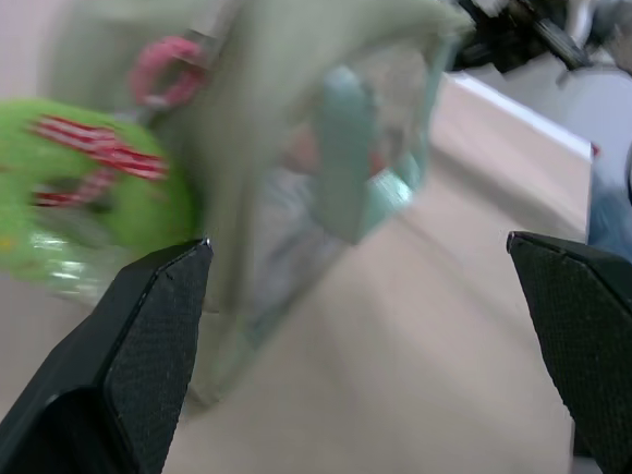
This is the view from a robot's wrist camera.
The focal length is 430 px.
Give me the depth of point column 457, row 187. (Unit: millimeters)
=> 410
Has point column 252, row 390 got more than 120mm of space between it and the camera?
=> yes
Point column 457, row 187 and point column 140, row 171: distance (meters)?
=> 0.347
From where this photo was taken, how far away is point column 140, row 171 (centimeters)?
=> 12.0
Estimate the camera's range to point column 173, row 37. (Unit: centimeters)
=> 12.2
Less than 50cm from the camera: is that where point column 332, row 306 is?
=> yes
